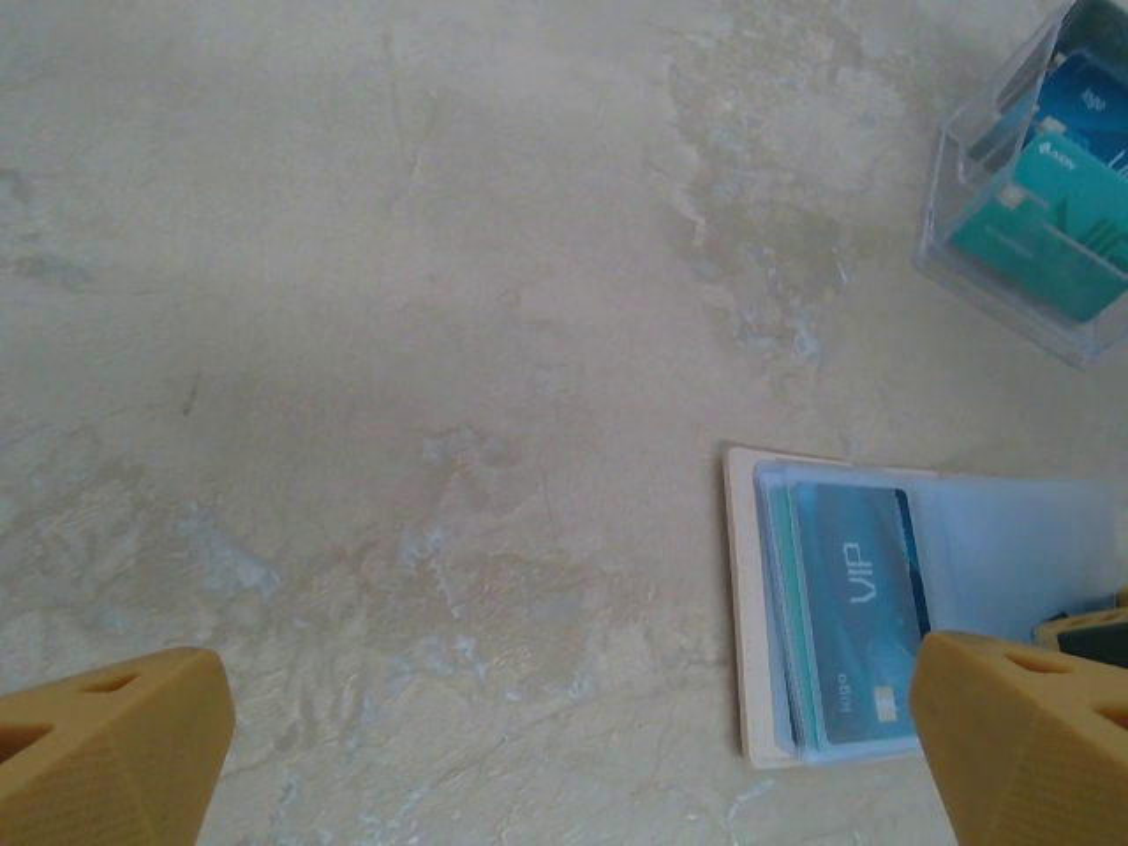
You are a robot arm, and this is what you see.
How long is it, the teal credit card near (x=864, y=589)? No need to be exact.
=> About 0.09 meters.
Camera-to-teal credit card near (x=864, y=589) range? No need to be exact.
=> About 0.24 meters.
